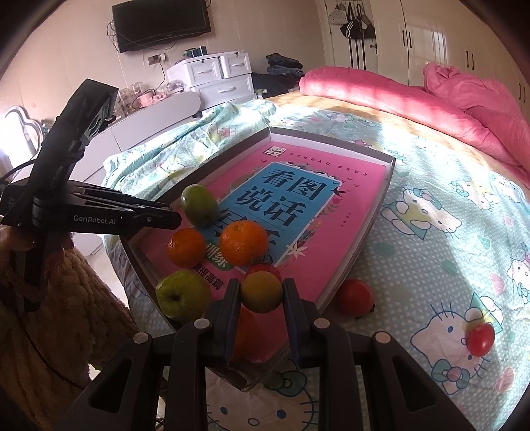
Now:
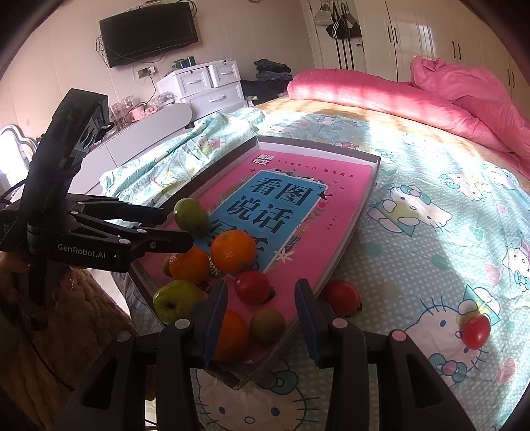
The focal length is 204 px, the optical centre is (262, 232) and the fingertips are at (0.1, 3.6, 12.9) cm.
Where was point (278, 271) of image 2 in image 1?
[290, 266]
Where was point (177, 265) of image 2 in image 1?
[181, 252]
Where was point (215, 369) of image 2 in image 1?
[221, 368]
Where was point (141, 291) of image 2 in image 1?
[142, 279]
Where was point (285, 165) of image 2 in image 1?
[297, 158]
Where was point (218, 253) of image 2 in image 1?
[228, 244]
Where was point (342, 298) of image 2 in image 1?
[355, 298]
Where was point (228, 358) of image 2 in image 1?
[236, 357]
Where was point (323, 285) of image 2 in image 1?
[339, 284]
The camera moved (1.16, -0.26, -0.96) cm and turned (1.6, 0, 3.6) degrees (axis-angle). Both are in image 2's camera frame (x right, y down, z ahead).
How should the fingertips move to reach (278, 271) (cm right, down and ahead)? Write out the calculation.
Match in image 1: (290, 266)
Lens distortion: small
Corrected for the turn = (290, 266) rotated by (-1.6, 0, -3.6) degrees = (292, 270)
Disparity in x = 292 - 278 = 14 px
Pixels from centre = 292 - 262 = 30 px
Depth = (focal length · move right - pixels from centre · move ahead) / disparity = (204 · 1.16 - 30 · (-0.96)) / 14 = (236.64 - (-28.8)) / 14 = 265.44 / 14 = 19.0 cm
Right of the camera = (x - centre x) · depth / focal length = (278 - 262) · 19.0 / 204 = 1.5 cm
Down from the camera = (y - centre y) · depth / focal length = (271 - 232) · 19.0 / 204 = 3.6 cm
From the fingertips = (right, down, depth) - fingertips = (1.5, 3.6, 19.0) - (0.1, 3.6, 12.9) = (1.4, 0.0, 6.1) cm
Between the fingers? no
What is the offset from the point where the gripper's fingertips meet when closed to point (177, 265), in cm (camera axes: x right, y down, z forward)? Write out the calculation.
Match in image 1: (181, 252)
Lens distortion: small
Corrected for the turn = (181, 252) rotated by (-1.6, 0, -3.6) degrees = (182, 263)
Disparity in x = 182 - 177 = 5 px, too small to triangulate
Depth ≈ 17.4 cm
Right of the camera ≈ -7.9 cm
Down from the camera ≈ 3.0 cm
From the fingertips = (right, down, depth) - fingertips = (-7.9, 3.0, 17.4) - (0.1, 3.6, 12.9) = (-8.0, -0.6, 4.5) cm
Between the fingers? no
